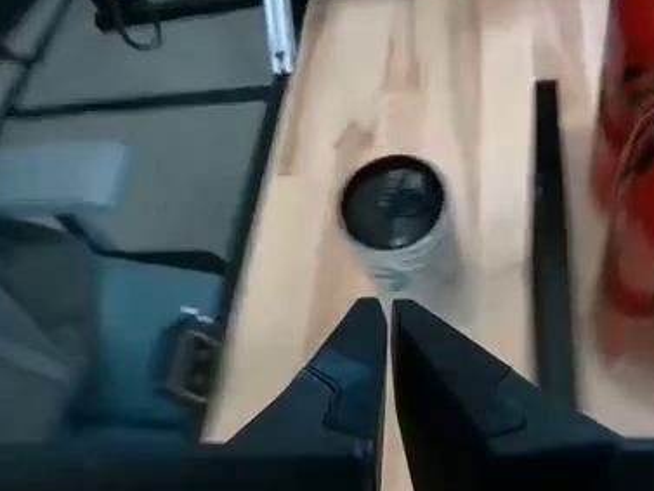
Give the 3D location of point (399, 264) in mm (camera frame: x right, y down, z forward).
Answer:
(35, 9, 269)

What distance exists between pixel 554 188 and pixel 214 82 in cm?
175.5

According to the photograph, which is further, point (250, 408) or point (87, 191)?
point (87, 191)

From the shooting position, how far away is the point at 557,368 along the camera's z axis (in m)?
0.19

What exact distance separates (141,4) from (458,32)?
39.1 centimetres

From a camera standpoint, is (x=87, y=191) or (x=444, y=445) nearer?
(x=444, y=445)

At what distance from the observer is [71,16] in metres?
2.31

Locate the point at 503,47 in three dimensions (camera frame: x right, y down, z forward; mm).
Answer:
(160, -178, 495)

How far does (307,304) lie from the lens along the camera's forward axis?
435 mm

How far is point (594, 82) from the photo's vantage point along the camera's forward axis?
0.45 meters

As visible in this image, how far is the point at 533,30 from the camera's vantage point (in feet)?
1.62

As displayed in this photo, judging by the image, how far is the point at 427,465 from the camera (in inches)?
3.08

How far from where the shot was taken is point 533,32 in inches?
19.39

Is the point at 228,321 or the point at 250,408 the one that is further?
the point at 228,321

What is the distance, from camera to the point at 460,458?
0.07 metres

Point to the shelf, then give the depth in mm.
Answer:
(333, 115), 519 mm

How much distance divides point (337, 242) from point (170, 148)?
1.42 metres

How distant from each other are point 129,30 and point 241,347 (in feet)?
1.52
